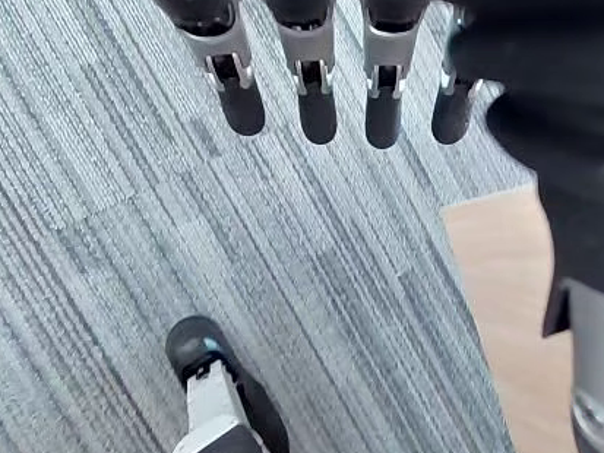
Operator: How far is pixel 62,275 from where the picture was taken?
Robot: 0.476m
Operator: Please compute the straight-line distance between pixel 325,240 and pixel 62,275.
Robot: 0.263m
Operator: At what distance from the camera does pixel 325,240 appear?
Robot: 0.515m
